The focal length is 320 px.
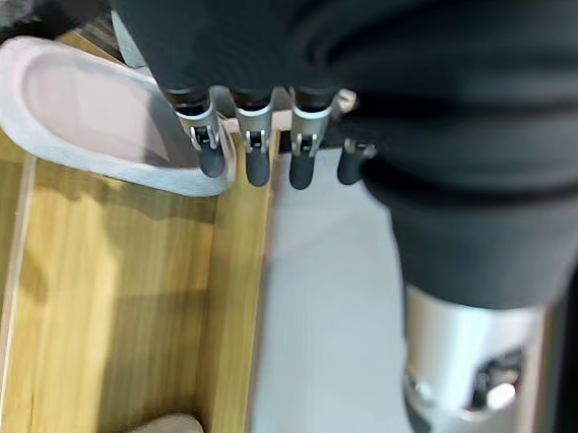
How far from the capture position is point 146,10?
0.07 m

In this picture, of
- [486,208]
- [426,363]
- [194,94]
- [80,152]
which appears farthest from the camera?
[80,152]

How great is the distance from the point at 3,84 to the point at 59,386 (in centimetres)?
22.6

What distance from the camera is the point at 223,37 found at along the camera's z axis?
6.9 centimetres

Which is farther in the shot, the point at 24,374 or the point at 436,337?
the point at 24,374

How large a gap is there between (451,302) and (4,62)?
0.820ft

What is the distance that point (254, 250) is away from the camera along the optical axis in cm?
37.1

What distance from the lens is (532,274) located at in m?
0.06

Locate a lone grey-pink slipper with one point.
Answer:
(101, 117)

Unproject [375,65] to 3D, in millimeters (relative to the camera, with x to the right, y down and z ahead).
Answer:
(15, -26, 55)

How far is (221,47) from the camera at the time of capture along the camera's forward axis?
7.2 centimetres

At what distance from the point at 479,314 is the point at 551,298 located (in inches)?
0.56

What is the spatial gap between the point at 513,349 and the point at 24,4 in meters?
0.28

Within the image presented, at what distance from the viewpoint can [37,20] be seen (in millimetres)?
191

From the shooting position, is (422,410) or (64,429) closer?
(422,410)

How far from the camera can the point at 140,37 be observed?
75 mm

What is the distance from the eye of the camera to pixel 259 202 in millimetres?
373

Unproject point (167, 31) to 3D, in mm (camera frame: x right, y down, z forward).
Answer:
(-26, -39, 71)
